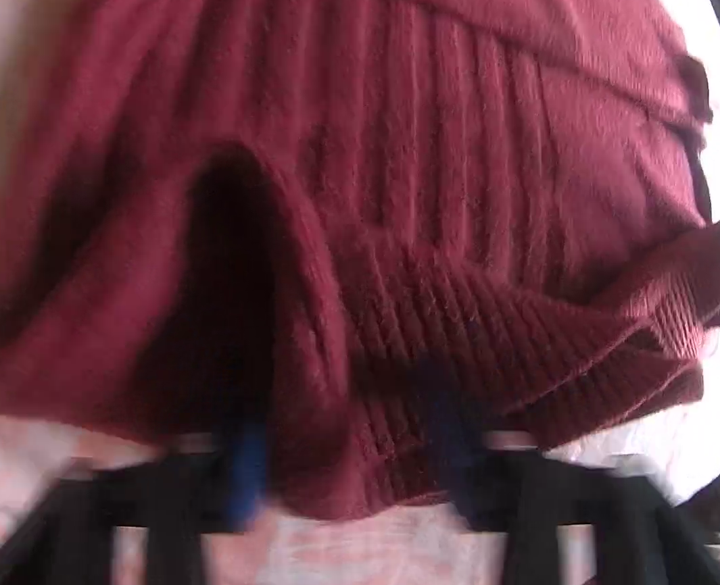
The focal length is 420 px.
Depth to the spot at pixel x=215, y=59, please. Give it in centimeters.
11.9 centimeters
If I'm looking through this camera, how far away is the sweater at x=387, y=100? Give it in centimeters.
14.5 centimeters
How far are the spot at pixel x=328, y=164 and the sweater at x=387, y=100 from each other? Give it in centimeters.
3.6 centimeters
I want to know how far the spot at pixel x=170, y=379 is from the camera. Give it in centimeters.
11.1 centimeters
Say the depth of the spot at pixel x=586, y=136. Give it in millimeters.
201 millimeters
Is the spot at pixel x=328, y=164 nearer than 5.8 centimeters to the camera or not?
No
